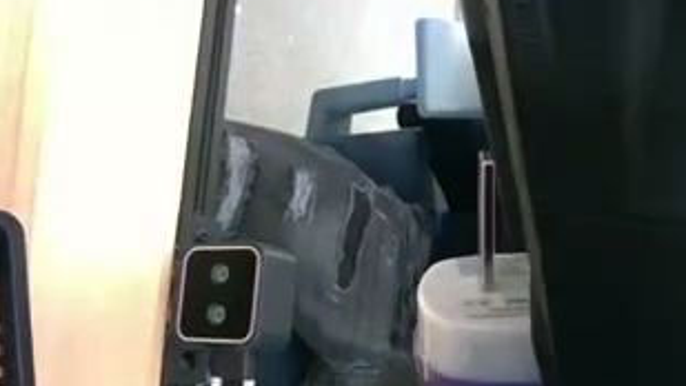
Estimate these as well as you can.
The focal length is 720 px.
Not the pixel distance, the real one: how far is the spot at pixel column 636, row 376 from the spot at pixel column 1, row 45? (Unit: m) 0.291
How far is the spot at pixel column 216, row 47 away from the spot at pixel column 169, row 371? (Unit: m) 0.161
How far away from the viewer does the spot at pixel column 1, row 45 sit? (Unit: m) 0.300
